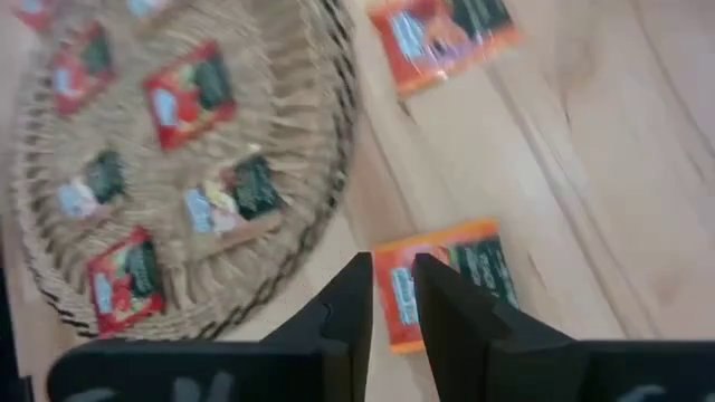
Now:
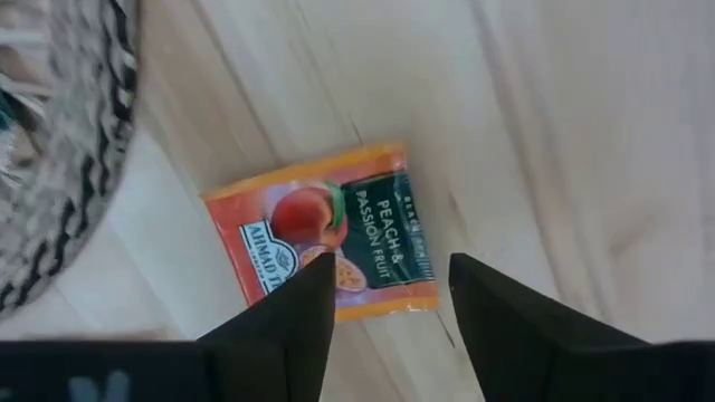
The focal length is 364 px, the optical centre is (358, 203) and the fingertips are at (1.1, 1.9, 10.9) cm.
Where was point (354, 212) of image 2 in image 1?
[463, 262]
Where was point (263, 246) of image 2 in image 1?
[403, 283]
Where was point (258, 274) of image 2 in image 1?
[398, 301]
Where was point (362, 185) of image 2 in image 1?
[469, 245]
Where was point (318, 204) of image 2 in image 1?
[441, 256]
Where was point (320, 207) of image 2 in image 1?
[441, 257]
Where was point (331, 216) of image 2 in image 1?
[449, 263]
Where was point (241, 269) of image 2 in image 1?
[387, 298]
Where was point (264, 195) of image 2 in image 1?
[407, 250]
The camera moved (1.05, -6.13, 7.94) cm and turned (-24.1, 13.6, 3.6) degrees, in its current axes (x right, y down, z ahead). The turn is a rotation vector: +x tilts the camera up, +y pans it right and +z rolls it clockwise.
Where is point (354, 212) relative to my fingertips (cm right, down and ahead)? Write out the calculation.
In image 1: (463, 262)
Lens distortion: small
Without the rotation = (463, 262) rotated by (24.1, -13.6, -3.6) degrees = (373, 102)
Disparity in y = 102 - 212 = -110 px
Pixels from centre = 102 - 203 = -101 px
Depth = (focal length × move down - pixels from centre × move ahead) / disparity = (364 × (-6.13) - (-101) × 7.94) / (-110) = (-2231.32 - (-801.94)) / (-110) = -1429.38 / (-110) = 13.0 cm
Right of the camera = (x - centre x) × depth / focal length = (354 - 358) × 13.0 / 364 = -0.1 cm
Down from the camera = (y - centre y) × depth / focal length = (212 - 203) × 13.0 / 364 = 0.3 cm
From the fingertips = (right, down, depth) - fingertips = (-0.1, 0.3, 13.0) - (1.1, 1.9, 10.9) = (-1.2, -1.6, 2.1) cm
Is that point where the fingertips would close? no
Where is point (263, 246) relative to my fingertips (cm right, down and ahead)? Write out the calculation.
In image 1: (403, 283)
Lens distortion: small
Without the rotation = (403, 283) rotated by (24.1, -13.6, -3.6) degrees = (315, 127)
Disparity in y = 127 - 246 = -119 px
Pixels from centre = 127 - 203 = -76 px
Depth = (focal length × move down - pixels from centre × move ahead) / disparity = (364 × (-6.13) - (-76) × 7.94) / (-119) = (-2231.32 - (-603.44)) / (-119) = -1627.88 / (-119) = 13.7 cm
Right of the camera = (x - centre x) × depth / focal length = (263 - 358) × 13.7 / 364 = -3.6 cm
Down from the camera = (y - centre y) × depth / focal length = (246 - 203) × 13.7 / 364 = 1.6 cm
From the fingertips = (right, down, depth) - fingertips = (-3.6, 1.6, 13.7) - (1.1, 1.9, 10.9) = (-4.7, -0.3, 2.8) cm
Is that point where the fingertips would close? no
